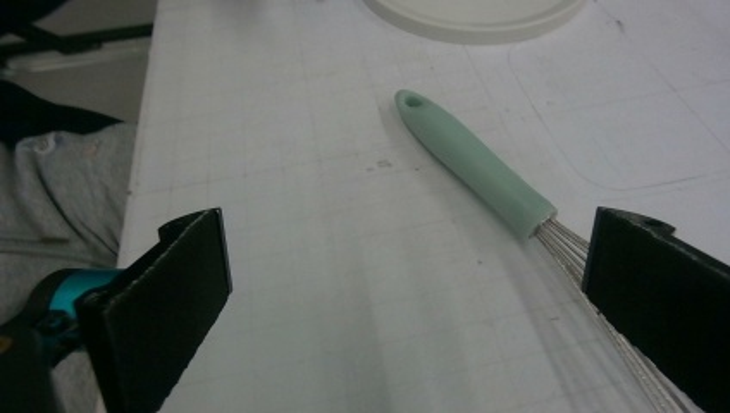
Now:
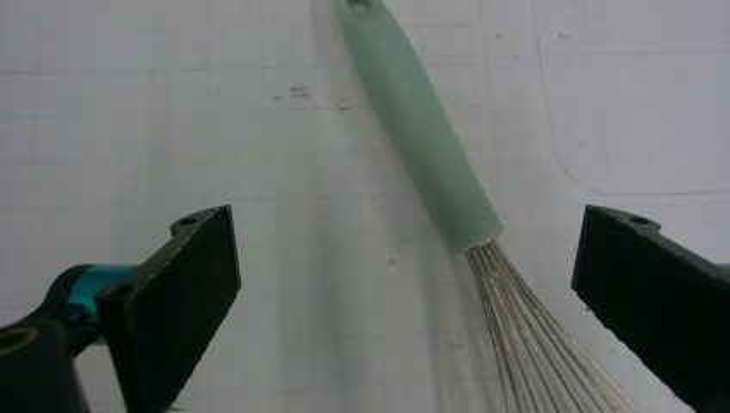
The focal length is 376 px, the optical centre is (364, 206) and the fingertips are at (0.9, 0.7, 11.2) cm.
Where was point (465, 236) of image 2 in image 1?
[530, 218]
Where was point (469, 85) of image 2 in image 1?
[497, 140]
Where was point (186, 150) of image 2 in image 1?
[313, 211]
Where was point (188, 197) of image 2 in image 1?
[319, 241]
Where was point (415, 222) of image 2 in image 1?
[489, 231]
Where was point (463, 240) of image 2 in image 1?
[529, 222]
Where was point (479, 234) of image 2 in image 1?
[540, 214]
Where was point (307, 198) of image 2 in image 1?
[406, 228]
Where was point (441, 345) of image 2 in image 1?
[540, 319]
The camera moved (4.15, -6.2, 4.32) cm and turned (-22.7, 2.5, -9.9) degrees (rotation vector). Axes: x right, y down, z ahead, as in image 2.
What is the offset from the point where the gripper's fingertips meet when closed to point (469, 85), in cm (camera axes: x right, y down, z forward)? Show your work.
Match in image 1: (497, 140)
Lens distortion: small
Without the rotation = (497, 140) rotated by (22.7, -2.5, 9.9) degrees = (522, -3)
Shift in y = -3 - 85 = -88 px
Pixels from centre = -3 - 206 = -209 px
Depth = (focal length * move down - pixels from centre * move ahead) / shift = (376 * (-6.2) - (-209) * 4.32) / (-88) = (-2331.2 - (-902.88)) / (-88) = -1428.32 / (-88) = 16.2 cm
Right of the camera = (x - centre x) * depth / focal length = (469 - 364) * 16.2 / 376 = 4.5 cm
Down from the camera = (y - centre y) * depth / focal length = (85 - 206) * 16.2 / 376 = -5.2 cm
Offset = (right, down, depth) - fingertips = (4.5, -5.2, 16.2) - (0.9, 0.7, 11.2) = (3.6, -5.9, 5.0) cm
If I closed now, would that point be between the fingertips? no
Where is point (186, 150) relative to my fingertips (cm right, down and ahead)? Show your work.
Match in image 1: (313, 211)
Lens distortion: small
Without the rotation = (313, 211) rotated by (22.7, -2.5, 9.9) degrees = (305, 43)
Shift in x = 305 - 186 = 119 px
Pixels from centre = 305 - 364 = -59 px
Depth = (focal length * move right - pixels from centre * move ahead) / shift = (376 * 4.15 - (-59) * 4.32) / 119 = (1560.4 - (-254.88)) / 119 = 1815.28 / 119 = 15.3 cm
Right of the camera = (x - centre x) * depth / focal length = (186 - 364) * 15.3 / 376 = -7.2 cm
Down from the camera = (y - centre y) * depth / focal length = (150 - 206) * 15.3 / 376 = -2.3 cm
Offset = (right, down, depth) - fingertips = (-7.2, -2.3, 15.3) - (0.9, 0.7, 11.2) = (-8.1, -3.0, 4.1) cm
If I closed now, would that point be between the fingertips? no
